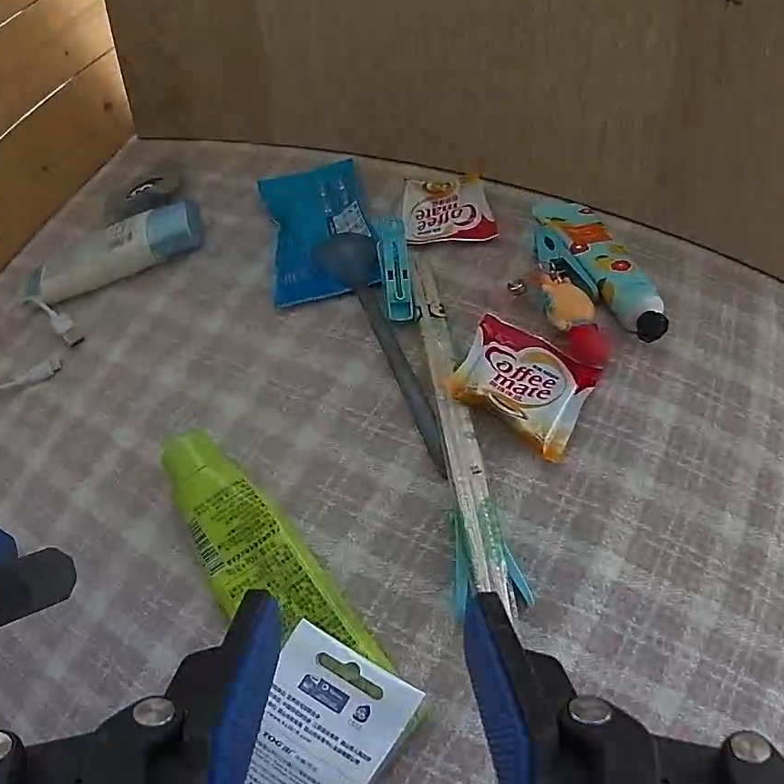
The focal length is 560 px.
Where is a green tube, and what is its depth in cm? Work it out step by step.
Position in the image: (243, 541)
Endpoints: (217, 602), (301, 540)
Span in the image = √((301 - 217)² + (602 - 540)²) = 104 px
Real span ≈ 4.3 cm
Distance = focal length × real span / span in the image = 560 × 4.3 / 104 = 23.2 cm
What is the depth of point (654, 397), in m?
0.235
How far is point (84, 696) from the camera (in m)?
0.217
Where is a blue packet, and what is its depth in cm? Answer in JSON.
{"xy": [314, 202], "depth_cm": 32.3}
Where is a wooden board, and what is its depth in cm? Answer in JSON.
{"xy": [654, 38], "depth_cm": 19.5}
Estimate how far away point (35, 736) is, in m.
0.211
